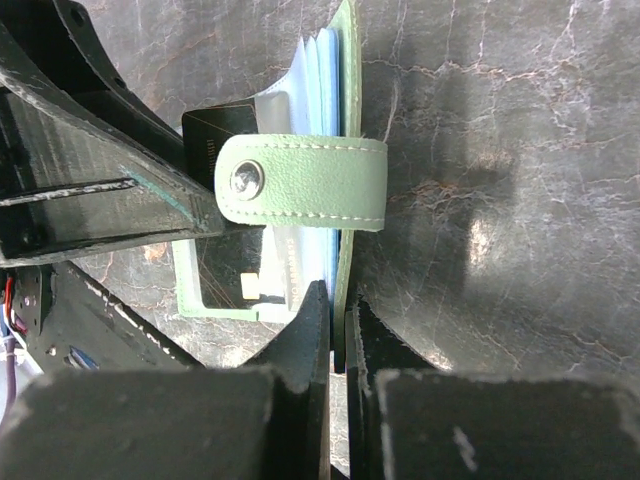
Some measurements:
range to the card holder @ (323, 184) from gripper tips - 56 millimeters.
